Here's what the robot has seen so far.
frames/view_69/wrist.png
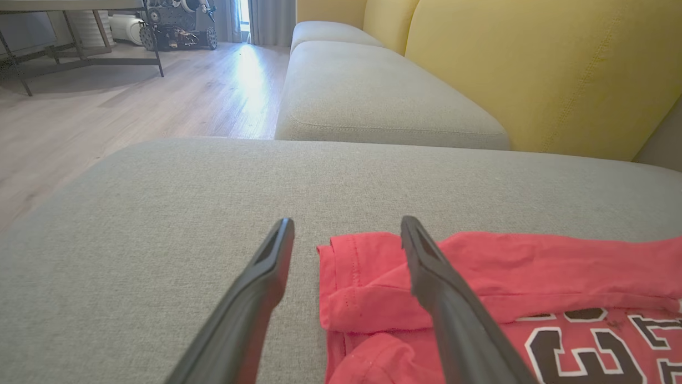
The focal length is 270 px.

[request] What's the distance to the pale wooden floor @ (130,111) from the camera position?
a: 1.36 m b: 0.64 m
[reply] a: 1.36 m
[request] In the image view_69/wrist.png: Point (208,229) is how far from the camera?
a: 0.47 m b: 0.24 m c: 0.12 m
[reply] b: 0.24 m
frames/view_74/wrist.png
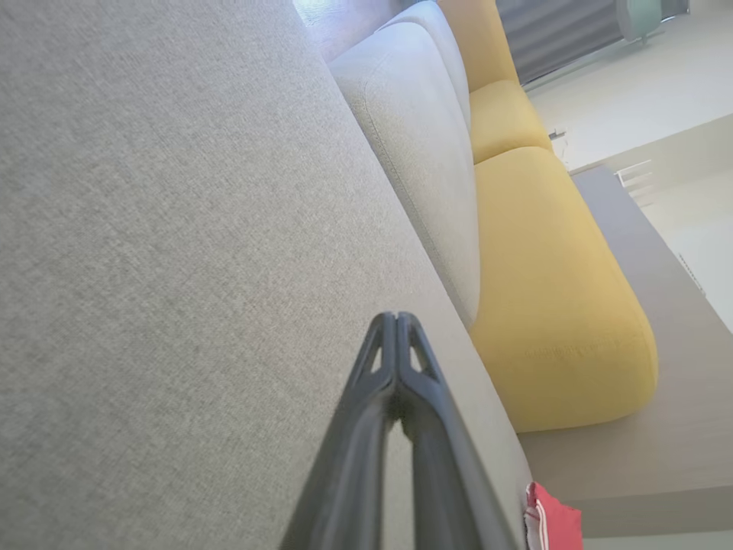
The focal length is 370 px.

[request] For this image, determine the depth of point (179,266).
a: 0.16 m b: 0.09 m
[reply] a: 0.16 m
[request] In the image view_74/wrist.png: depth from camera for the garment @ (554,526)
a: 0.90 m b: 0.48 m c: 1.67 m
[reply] b: 0.48 m
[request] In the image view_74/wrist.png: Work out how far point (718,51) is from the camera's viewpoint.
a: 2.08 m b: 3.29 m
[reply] a: 2.08 m
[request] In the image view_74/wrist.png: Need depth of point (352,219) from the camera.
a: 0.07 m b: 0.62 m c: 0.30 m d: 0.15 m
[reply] c: 0.30 m
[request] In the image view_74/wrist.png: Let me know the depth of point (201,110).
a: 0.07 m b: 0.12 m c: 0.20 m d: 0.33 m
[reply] c: 0.20 m
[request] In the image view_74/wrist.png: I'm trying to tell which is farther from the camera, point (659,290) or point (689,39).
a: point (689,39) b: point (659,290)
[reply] a: point (689,39)
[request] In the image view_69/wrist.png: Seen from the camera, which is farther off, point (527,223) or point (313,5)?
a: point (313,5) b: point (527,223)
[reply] a: point (313,5)
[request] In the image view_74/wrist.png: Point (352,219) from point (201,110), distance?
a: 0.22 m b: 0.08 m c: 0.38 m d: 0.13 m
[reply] d: 0.13 m
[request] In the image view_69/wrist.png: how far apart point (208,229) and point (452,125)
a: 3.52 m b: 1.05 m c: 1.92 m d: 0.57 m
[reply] d: 0.57 m
